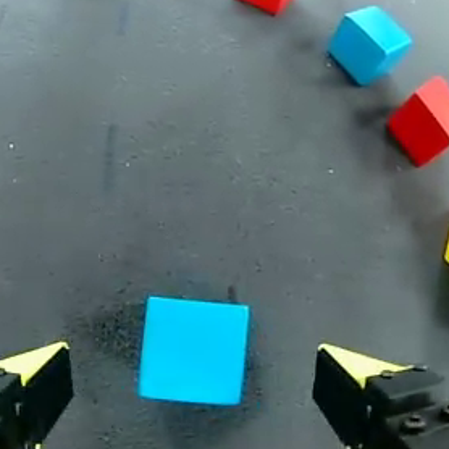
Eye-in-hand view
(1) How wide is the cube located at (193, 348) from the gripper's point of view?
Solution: 31 millimeters
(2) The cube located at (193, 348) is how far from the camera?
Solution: 94 millimeters
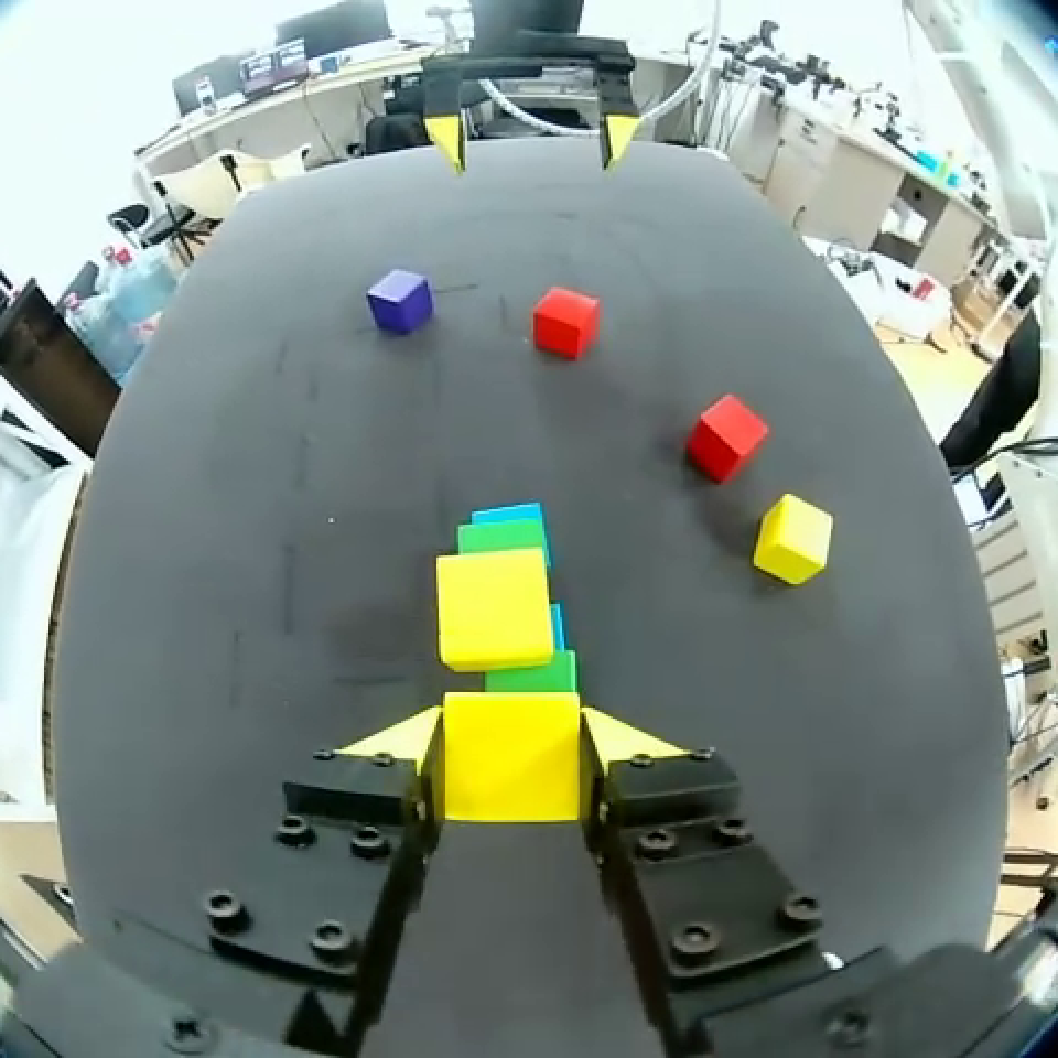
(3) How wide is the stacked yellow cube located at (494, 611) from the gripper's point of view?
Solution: 31 millimeters
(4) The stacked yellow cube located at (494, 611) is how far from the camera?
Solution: 128 millimeters
